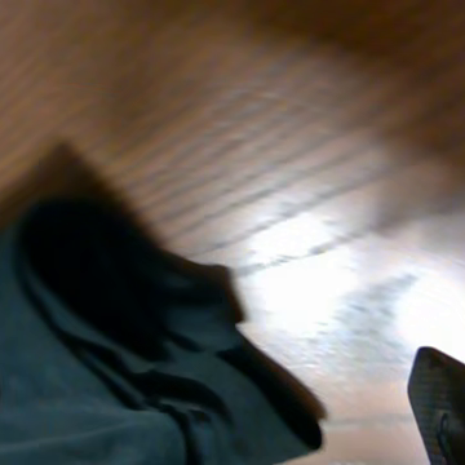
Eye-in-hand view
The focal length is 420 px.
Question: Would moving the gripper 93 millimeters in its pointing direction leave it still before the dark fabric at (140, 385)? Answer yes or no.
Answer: no

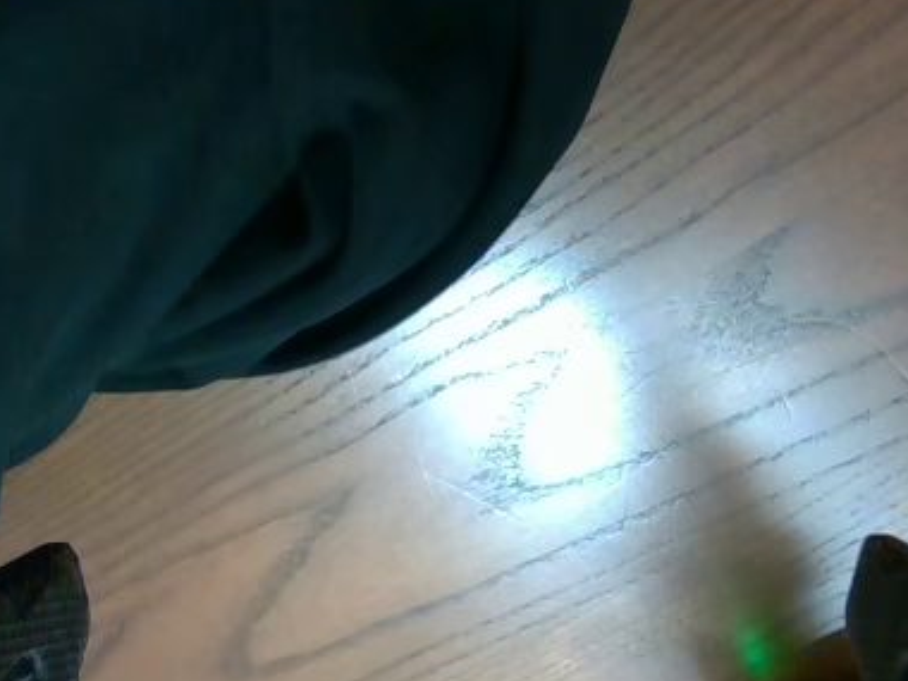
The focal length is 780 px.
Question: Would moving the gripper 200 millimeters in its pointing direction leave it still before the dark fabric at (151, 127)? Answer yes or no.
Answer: no

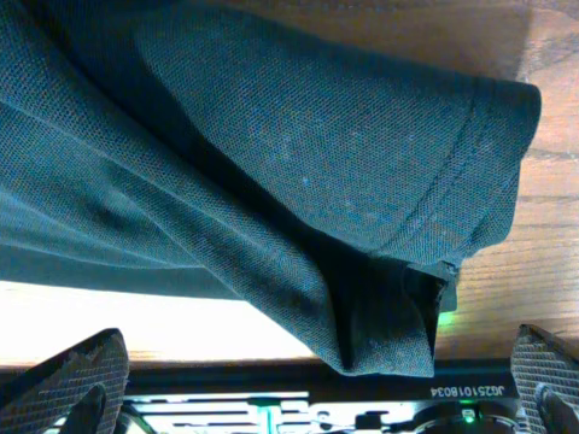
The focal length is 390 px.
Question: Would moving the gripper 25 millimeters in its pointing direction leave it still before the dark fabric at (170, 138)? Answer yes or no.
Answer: yes

